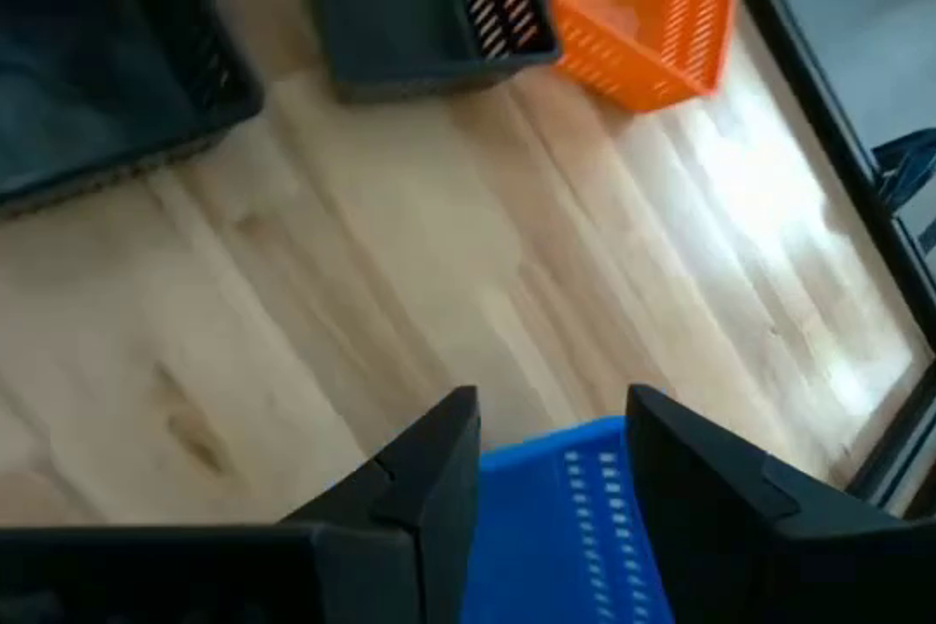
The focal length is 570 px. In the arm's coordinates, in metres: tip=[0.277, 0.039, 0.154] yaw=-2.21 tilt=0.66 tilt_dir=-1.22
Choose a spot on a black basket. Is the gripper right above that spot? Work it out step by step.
Black basket: at (412, 47)
Where the gripper would land: (384, 412)
Gap right in the image ≈ 0.007 m
Gap up in the image ≈ 0.191 m
Image right, in the arm's axes = (cos(yaw), sin(yaw)) = (cos(-2.21), sin(-2.21)) = (-0.597, -0.803)
Image up, in the arm's axes = (-sin(yaw), cos(yaw)) = (0.803, -0.597)
Move = gap right × image right + gap up × image up = 0.007 × (-0.597, -0.803) + 0.191 × (0.803, -0.597) = (0.149, -0.120) m
Goal = tip + move = (0.277, 0.039) + (0.149, -0.120) = (0.426, -0.081) m
Length of the move = √(0.149² + (-0.120)²) = 0.191 m
Lined up (within 0.02 m)? 0.191 ≥ 0.02, so no
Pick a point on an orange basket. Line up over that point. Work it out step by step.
Orange basket: at (636, 53)
Where the gripper would land: (384, 412)
Gap right in the image ≈ 0.116 m
Gap up in the image ≈ 0.188 m
Image right, in the arm's axes = (cos(yaw), sin(yaw)) = (cos(-2.21), sin(-2.21)) = (-0.597, -0.803)
Image up, in the arm's axes = (-sin(yaw), cos(yaw)) = (0.803, -0.597)
Move = gap right × image right + gap up × image up = 0.116 × (-0.597, -0.803) + 0.188 × (0.803, -0.597) = (0.082, -0.205) m
Goal = tip + move = (0.277, 0.039) + (0.082, -0.205) = (0.359, -0.166) m
Length of the move = √(0.082² + (-0.205)²) = 0.221 m
Lined up before moving (within 0.02 m)? 0.221 ≥ 0.02, so no
